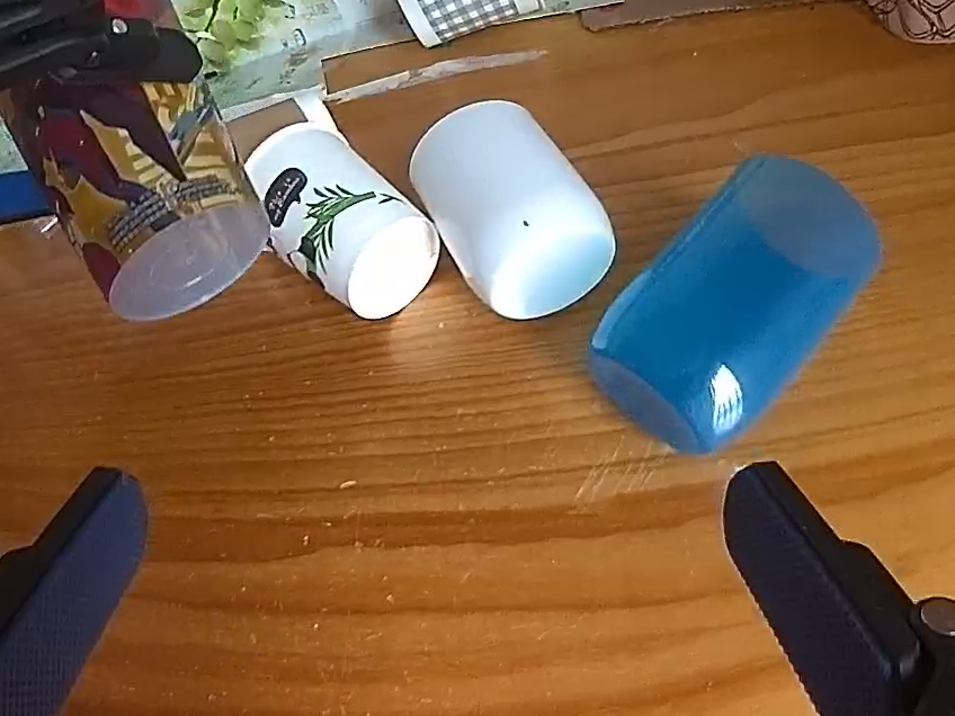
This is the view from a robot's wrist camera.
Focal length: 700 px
the white cup at (525,229) vs the blue cup at (719,325) farther	white cup
the white cup at (525,229) longest visible dimension (metres)	0.100
the white cup at (525,229) width estimate (metres)	0.062
